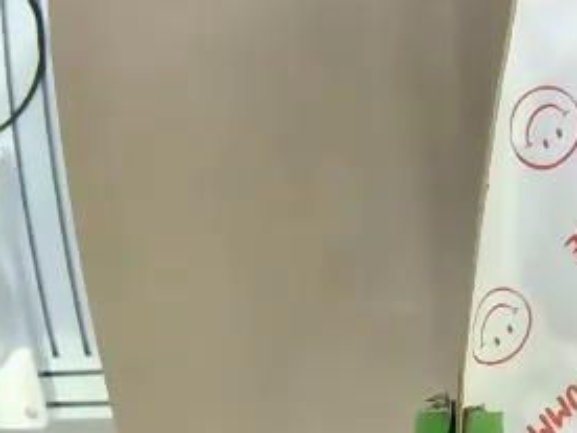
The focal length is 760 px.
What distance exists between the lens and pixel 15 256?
60.7 centimetres

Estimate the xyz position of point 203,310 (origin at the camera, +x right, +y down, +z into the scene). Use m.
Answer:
(-0.051, 0.055, 0.449)

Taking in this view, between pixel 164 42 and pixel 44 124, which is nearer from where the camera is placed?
pixel 164 42

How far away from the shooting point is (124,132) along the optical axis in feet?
1.387

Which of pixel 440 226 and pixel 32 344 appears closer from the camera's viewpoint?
pixel 440 226

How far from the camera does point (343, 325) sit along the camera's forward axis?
17.49 inches

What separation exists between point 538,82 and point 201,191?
0.296 metres

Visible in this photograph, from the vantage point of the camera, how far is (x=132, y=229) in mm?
438

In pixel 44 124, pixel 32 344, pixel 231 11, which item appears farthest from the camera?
pixel 32 344

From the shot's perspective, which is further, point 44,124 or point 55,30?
point 44,124

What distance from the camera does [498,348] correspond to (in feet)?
0.520

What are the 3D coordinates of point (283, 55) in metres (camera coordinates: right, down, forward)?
(-0.004, -0.087, 0.405)

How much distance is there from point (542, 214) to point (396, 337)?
0.300m

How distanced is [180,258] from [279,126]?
0.317 feet

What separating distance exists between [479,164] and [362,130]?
68mm

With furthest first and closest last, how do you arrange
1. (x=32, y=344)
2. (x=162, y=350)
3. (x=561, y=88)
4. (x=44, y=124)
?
(x=32, y=344) > (x=44, y=124) > (x=162, y=350) > (x=561, y=88)

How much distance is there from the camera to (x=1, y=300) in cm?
60.0

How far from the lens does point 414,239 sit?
1.400ft

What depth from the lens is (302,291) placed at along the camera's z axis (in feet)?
1.446

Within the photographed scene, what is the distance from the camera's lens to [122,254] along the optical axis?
443 millimetres

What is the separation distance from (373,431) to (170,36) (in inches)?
10.55

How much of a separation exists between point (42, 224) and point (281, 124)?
0.905ft

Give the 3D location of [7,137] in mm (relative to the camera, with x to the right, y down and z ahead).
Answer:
(-227, -64, 580)
